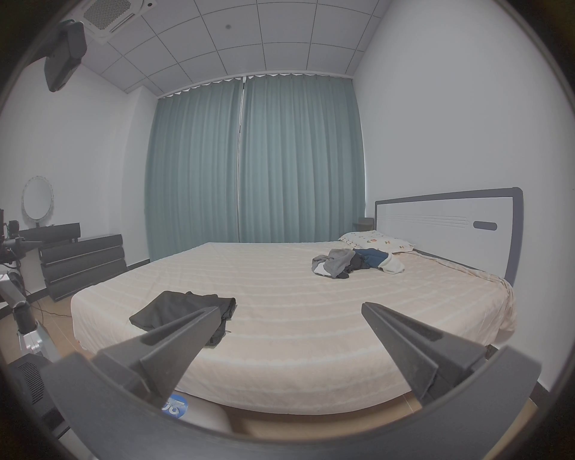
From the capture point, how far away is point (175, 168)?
1892 mm

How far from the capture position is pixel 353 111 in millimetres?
1821

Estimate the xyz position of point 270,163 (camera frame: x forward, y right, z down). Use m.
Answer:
(1.909, -0.214, -0.854)

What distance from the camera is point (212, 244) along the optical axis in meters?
1.629

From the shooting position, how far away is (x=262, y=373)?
0.263 m

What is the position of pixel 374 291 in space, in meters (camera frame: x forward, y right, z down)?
(0.558, 0.356, 0.250)

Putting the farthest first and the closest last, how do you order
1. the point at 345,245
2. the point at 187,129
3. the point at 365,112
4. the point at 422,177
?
the point at 187,129, the point at 365,112, the point at 345,245, the point at 422,177

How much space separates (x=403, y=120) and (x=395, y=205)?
2.698 feet

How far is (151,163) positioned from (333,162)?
278.9 centimetres

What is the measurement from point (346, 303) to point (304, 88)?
267.4 cm

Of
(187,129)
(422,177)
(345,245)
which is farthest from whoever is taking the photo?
(187,129)

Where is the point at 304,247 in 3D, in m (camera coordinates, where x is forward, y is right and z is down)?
(1.438, 0.161, 0.161)

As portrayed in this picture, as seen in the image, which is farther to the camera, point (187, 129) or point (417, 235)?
point (187, 129)

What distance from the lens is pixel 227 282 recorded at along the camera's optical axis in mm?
680

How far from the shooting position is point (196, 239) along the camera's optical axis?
2009mm

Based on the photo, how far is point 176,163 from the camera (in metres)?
1.885

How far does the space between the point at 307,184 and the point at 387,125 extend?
1.173 metres

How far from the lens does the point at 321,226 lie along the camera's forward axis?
2.017 metres

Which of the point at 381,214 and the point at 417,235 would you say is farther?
the point at 381,214

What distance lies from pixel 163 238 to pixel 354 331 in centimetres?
266.3

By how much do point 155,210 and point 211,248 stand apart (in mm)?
1498

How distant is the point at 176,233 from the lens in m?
1.995

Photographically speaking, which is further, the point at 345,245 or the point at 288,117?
the point at 288,117
